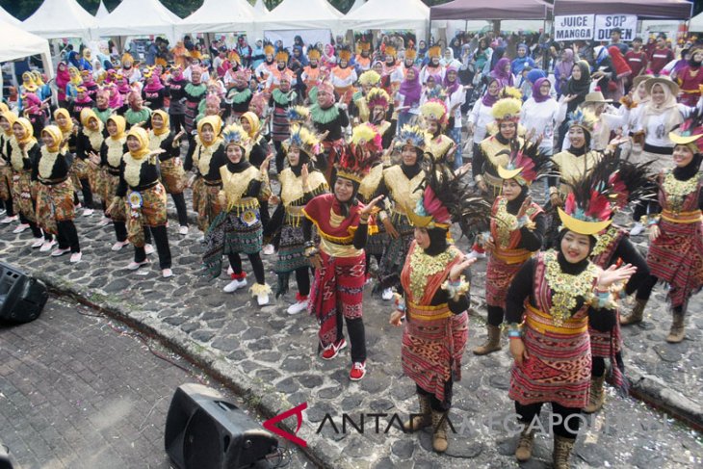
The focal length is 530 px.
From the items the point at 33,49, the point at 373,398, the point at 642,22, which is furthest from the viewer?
the point at 642,22

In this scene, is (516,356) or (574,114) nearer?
(516,356)

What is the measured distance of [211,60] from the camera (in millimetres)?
22859

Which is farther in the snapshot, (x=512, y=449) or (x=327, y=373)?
(x=327, y=373)

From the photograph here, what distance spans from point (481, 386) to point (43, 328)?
16.7 ft

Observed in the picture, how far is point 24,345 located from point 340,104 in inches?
241

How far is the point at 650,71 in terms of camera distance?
14.0 meters

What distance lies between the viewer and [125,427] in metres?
4.68

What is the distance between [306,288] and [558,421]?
3360mm

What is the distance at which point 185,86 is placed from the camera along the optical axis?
40.5 feet

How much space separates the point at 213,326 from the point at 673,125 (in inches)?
253

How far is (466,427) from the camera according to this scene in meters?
4.45

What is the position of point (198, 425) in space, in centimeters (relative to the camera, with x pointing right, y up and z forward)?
(-116, -145, 405)

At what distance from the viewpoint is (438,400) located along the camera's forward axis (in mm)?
4004

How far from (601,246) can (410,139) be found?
2.21 meters

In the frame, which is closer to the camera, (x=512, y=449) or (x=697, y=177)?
(x=512, y=449)

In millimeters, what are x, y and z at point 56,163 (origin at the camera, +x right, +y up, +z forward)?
(-4116, 994, 7402)

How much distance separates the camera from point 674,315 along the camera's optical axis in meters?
5.40

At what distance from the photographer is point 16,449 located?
4480 mm

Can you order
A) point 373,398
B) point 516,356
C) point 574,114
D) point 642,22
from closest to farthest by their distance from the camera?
point 516,356 → point 373,398 → point 574,114 → point 642,22

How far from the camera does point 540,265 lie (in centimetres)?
353

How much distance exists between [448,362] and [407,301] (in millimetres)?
524

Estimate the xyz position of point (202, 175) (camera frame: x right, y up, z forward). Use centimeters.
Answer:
(-199, 79, 712)
